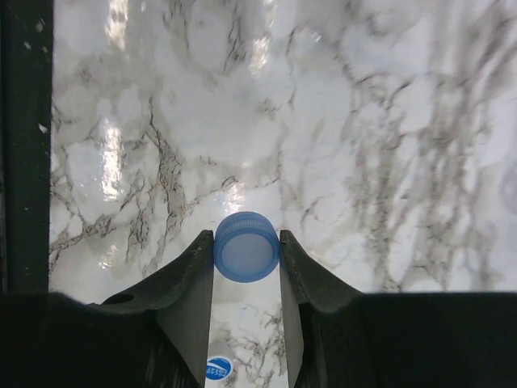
the label L-R distance from jaws:
left 1.2 in
fingertips to the blue cap @ (x=246, y=244):
0.5 in
